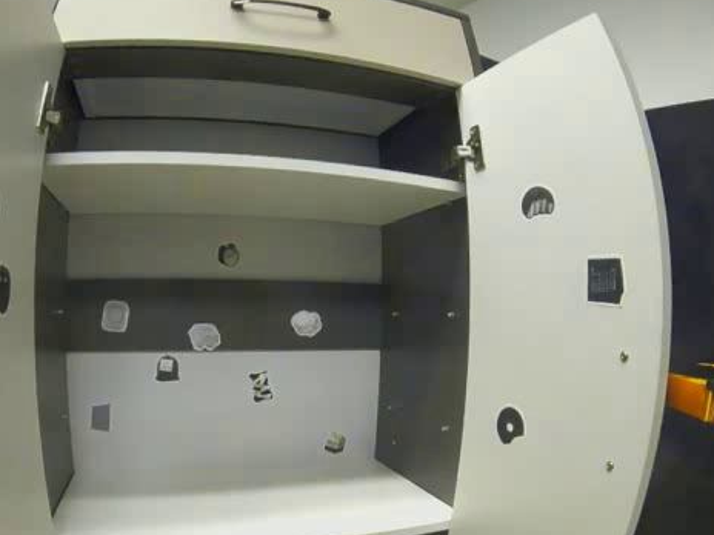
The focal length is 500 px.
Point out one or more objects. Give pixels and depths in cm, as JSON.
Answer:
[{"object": "cabinet", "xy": [237, 520], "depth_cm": 48.6}]

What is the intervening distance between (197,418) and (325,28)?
25.02 inches

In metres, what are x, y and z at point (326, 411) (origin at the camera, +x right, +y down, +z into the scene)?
(-0.044, 0.259, 0.752)

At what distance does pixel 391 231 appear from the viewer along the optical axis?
0.793 m

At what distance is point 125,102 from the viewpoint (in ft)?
2.106

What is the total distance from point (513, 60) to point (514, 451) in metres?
0.478

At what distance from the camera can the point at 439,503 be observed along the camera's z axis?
0.572 meters

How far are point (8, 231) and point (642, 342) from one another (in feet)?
1.638

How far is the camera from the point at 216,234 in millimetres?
729

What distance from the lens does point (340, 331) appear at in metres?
0.777

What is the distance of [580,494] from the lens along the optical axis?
35.4 centimetres

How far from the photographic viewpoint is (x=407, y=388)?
70.0cm

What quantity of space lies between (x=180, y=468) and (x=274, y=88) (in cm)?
64.9

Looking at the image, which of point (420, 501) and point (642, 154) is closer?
point (642, 154)

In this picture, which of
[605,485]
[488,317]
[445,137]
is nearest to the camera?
[605,485]

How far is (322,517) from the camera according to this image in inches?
20.34

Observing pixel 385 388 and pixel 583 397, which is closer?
pixel 583 397

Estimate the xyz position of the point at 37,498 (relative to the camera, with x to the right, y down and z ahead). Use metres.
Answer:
(-0.277, 0.222, 0.317)
